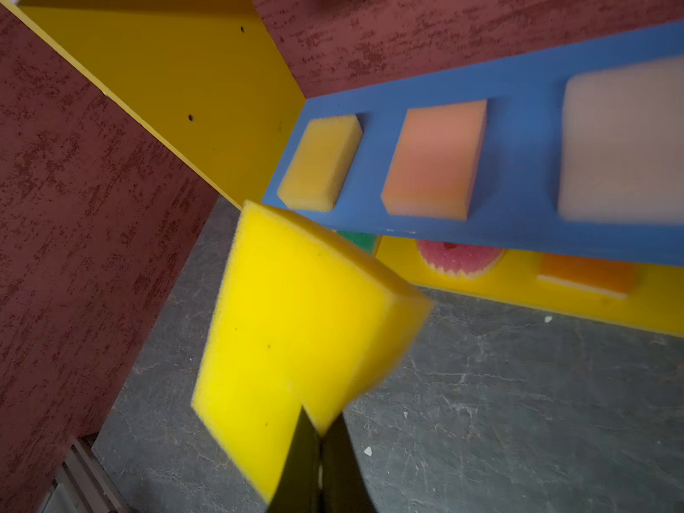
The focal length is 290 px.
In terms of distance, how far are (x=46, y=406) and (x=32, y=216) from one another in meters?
0.335

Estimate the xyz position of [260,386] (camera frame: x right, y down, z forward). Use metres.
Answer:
(-0.028, 0.041, 0.096)

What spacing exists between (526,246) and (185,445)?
0.525m

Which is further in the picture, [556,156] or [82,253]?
[82,253]

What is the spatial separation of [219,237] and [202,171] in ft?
1.127

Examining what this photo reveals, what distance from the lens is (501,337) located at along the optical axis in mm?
340

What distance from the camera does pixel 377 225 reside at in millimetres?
289

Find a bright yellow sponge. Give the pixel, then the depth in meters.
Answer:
(300, 319), 0.086 meters

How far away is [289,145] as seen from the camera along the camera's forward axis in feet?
1.333

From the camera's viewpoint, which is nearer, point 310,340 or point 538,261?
point 310,340

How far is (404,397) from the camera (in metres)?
0.353

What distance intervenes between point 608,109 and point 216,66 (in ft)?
1.145

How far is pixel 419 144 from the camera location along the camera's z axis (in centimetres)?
27.1

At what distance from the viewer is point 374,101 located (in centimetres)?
36.7

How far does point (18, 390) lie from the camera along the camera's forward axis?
1.502 ft

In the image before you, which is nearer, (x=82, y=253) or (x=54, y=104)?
(x=54, y=104)

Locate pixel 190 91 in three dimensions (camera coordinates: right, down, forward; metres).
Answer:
(-0.157, -0.159, 0.278)

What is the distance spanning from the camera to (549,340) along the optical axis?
323 millimetres
